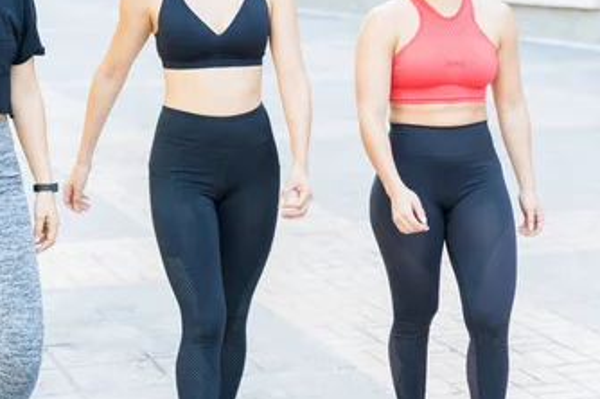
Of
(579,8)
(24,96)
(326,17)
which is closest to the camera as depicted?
(24,96)

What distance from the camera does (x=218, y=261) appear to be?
14.6ft

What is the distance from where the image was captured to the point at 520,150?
15.5ft

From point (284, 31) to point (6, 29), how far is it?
2.79 feet

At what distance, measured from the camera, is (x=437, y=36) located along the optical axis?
4515mm

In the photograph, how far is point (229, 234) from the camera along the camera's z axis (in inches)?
177

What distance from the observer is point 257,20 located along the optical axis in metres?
4.43

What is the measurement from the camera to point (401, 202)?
4.46 m

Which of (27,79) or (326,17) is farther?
(326,17)

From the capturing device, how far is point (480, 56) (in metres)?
4.55

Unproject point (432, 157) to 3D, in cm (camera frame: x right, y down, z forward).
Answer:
(37, -12, 455)

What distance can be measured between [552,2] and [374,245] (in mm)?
15330

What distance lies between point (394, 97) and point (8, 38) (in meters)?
1.15

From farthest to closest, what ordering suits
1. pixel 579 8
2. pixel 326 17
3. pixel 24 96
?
pixel 326 17
pixel 579 8
pixel 24 96

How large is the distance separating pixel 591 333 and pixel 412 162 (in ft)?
8.01

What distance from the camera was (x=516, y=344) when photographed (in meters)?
6.56

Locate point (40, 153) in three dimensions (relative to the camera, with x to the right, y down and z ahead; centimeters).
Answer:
(-67, -12, 421)

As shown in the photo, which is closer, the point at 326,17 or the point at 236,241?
the point at 236,241

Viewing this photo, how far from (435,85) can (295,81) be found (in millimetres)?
394

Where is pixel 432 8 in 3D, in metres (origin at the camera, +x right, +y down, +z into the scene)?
(0.37, -0.54, 4.56)

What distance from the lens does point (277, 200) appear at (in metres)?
4.51

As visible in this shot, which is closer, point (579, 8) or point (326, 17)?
point (579, 8)

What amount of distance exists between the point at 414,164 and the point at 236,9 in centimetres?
66
